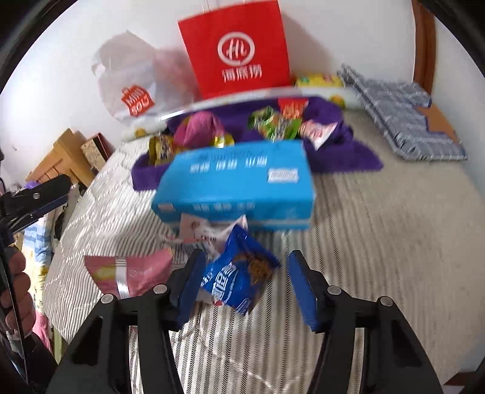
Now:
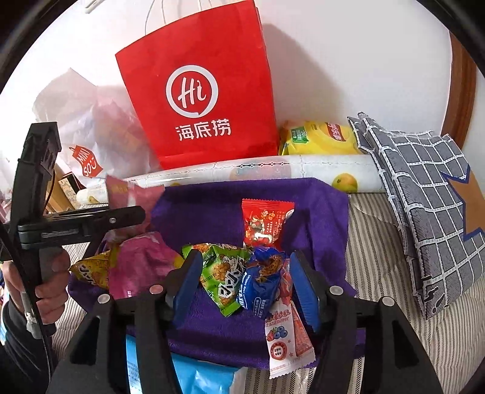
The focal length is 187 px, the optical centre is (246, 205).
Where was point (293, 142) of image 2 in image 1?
[300, 83]
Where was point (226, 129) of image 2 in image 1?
[258, 72]
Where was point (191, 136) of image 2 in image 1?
[233, 77]
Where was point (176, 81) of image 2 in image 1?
[225, 42]
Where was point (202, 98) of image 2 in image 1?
[244, 53]
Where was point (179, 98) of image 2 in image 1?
[227, 53]
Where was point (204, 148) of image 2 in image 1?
[242, 85]
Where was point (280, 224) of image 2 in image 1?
[302, 108]
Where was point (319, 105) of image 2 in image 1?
[315, 64]
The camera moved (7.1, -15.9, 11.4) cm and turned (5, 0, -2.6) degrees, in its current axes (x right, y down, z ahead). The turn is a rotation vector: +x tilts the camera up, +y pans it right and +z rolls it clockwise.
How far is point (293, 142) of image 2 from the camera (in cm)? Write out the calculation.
Same point in image 1: (300, 83)
Lens distortion: too large to triangulate
Estimated depth ≈ 27.8 cm
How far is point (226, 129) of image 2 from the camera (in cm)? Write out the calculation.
Same point in image 1: (258, 72)
Lens distortion: too large to triangulate
Estimated depth ≈ 25.9 cm
